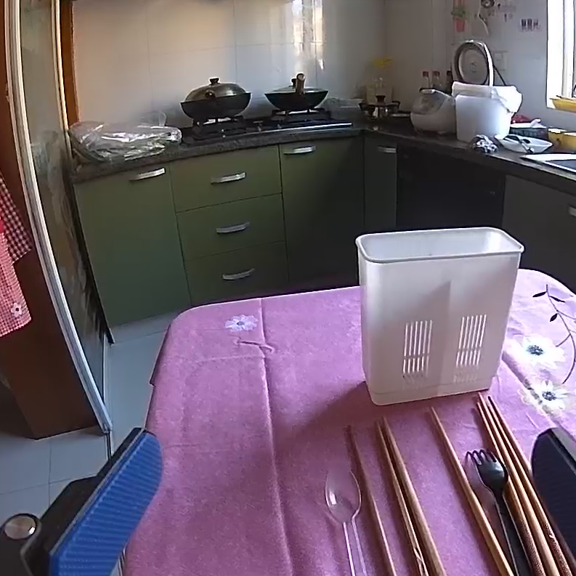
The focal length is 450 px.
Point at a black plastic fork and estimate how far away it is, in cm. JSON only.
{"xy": [491, 472], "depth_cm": 34.1}
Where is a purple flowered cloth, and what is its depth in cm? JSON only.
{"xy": [242, 560], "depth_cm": 28.7}
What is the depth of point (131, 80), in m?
1.810
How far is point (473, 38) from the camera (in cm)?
179.5
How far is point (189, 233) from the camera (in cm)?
179.1
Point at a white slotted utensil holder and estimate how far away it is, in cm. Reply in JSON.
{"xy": [439, 313], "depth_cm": 38.8}
